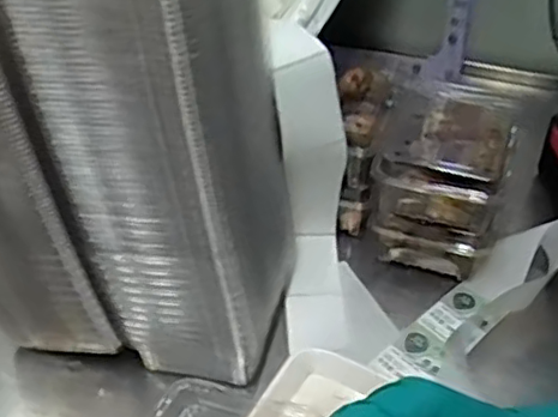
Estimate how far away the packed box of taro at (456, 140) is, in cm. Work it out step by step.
Endpoints: (390, 114), (513, 146)
Actual size ≈ 12.9 cm
Size in the image = √((513 − 390)² + (146 − 114)²) = 127 px
Focal length ≈ 730 px
Depth = focal length × actual size ÷ size in the image = 730 × 12.9 ÷ 127 = 74.1 cm
